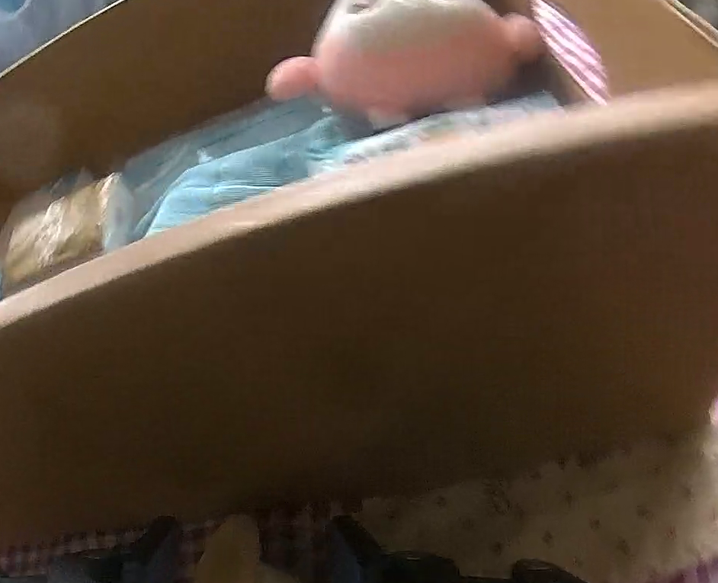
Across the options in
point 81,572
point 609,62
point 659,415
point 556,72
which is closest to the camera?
point 81,572

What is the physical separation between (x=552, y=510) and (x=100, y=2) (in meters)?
1.847

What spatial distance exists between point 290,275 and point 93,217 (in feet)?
0.650

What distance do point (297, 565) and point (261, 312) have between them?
102 millimetres

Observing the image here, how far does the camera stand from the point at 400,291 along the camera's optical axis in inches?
4.19

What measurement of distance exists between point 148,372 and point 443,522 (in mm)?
104

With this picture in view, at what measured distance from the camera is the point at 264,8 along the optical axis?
0.312 metres

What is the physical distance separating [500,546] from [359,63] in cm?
20.2

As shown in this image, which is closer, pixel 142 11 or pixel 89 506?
pixel 89 506

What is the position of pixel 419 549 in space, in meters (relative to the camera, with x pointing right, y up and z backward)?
(0.021, -0.078, -0.163)

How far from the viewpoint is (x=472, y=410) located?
0.140 meters

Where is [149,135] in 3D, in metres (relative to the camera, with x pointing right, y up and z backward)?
(-0.136, 0.110, -0.360)

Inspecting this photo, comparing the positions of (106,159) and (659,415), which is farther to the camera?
(106,159)

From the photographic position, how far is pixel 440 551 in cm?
16.1

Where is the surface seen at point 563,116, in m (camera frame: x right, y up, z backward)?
(0.035, 0.030, -0.089)

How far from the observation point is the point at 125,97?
13.39 inches

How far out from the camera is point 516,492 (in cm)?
16.7

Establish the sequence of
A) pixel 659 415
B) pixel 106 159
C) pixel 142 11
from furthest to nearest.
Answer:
pixel 106 159
pixel 142 11
pixel 659 415

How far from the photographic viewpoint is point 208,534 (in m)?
0.182

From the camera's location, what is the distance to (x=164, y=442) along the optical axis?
142 mm

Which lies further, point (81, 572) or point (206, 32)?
point (206, 32)

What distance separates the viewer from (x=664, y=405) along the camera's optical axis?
0.480 ft

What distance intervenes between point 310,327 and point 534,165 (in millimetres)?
53
